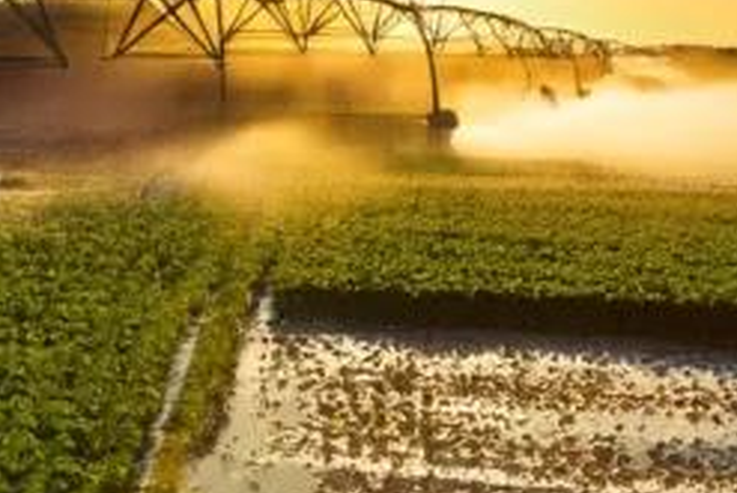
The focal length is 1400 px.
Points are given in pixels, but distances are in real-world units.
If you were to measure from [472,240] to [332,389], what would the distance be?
10423 mm

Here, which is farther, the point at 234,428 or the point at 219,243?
the point at 219,243

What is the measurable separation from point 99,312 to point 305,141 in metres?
34.2

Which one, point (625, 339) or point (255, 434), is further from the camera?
point (625, 339)

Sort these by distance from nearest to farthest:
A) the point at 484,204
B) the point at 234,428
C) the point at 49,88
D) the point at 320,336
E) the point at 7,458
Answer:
the point at 7,458 < the point at 234,428 < the point at 320,336 < the point at 484,204 < the point at 49,88

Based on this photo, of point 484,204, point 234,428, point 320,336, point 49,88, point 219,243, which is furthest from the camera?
point 49,88

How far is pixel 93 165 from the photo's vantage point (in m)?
43.8

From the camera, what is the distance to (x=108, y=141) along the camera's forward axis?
51836mm

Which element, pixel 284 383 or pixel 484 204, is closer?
pixel 284 383

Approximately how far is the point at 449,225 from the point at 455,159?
20008 millimetres

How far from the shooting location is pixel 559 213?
32057 mm

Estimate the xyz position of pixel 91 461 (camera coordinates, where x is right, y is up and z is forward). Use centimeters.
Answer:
(-277, -214, 1396)

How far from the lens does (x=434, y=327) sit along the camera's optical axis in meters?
22.1

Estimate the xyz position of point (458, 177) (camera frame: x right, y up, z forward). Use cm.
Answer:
(269, 208, 4242)

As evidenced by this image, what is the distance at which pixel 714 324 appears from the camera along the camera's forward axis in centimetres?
2168

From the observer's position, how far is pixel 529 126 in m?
69.2

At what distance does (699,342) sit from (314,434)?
307 inches

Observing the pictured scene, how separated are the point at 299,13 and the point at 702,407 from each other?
1084 inches

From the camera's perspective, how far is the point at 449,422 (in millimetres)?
16422

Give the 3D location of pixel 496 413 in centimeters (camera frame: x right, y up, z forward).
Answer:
(153, -200, 1694)

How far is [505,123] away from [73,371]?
5503 cm

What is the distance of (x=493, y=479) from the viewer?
14.3 meters

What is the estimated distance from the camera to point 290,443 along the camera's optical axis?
15.6m
